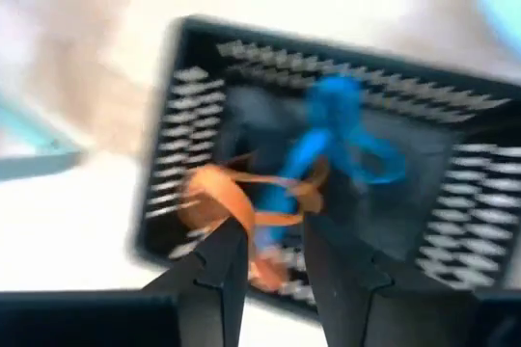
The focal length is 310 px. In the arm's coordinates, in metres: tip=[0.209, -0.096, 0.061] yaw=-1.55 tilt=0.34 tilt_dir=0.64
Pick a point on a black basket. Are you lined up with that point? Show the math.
Black basket: pixel (479, 123)
Where the gripper would land: (290, 201)
Offset right in the picture ≈ 0.084 m
Offset up in the picture ≈ 0.038 m
Picture right, in the arm's axes = (cos(yaw), sin(yaw)) = (cos(-1.55), sin(-1.55)) = (0.021, -1.000)
Picture up, in the arm's axes = (-sin(yaw), cos(yaw)) = (1.000, 0.021)
Move = offset right × picture right + offset up × picture up = 0.084 × (0.021, -1.000) + 0.038 × (1.000, 0.021) = (0.040, -0.083) m
Goal = tip + move = (0.209, -0.096) + (0.040, -0.083) = (0.249, -0.179) m
Length of the move = √(0.040² + (-0.083)²) = 0.092 m
Lined up (within 0.02 m)? 0.092 ≥ 0.02, so no
